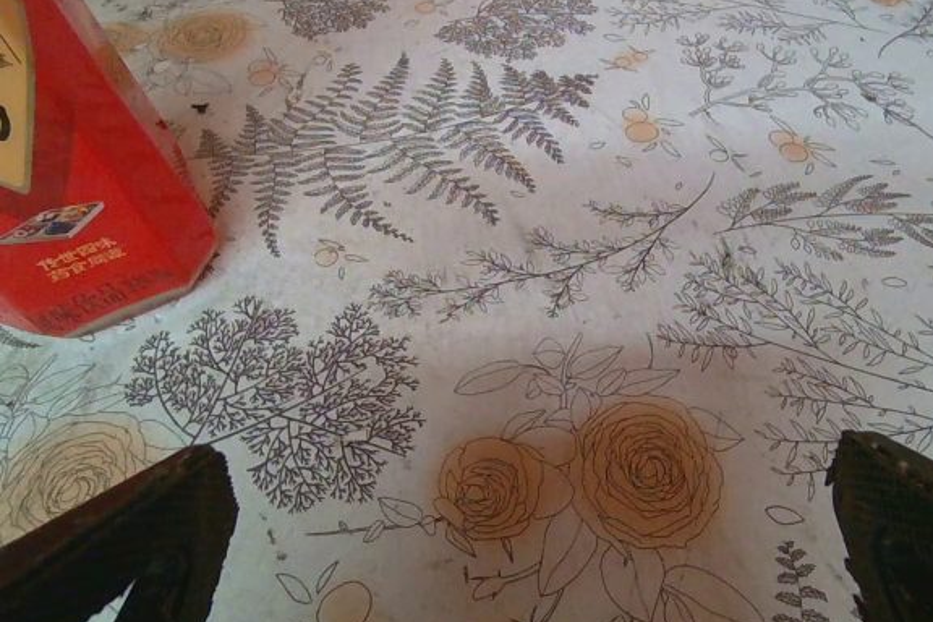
To be level with the red bottle @ (x=73, y=138), the gripper must still advance 66 mm.
Centering the claw on the red bottle @ (x=73, y=138) means moving it 103 mm left and 33 mm up.
